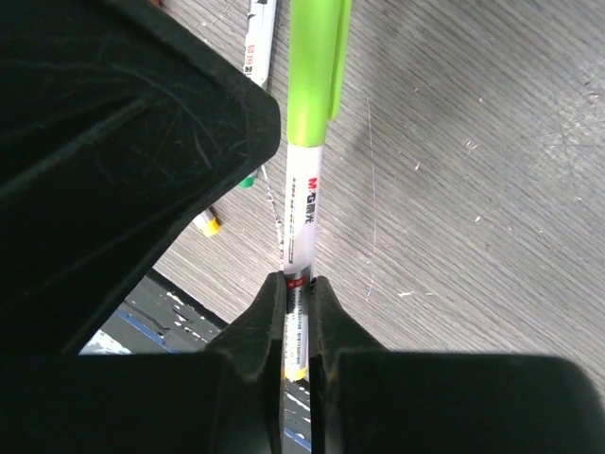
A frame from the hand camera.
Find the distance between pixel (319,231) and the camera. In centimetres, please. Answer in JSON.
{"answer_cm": 21}

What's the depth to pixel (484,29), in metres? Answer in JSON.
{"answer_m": 0.14}

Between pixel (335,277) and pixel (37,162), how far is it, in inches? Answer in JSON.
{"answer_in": 7}

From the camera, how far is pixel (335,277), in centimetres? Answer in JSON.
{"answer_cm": 22}

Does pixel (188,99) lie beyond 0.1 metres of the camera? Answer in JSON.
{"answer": false}

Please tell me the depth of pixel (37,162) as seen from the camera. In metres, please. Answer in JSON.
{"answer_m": 0.05}

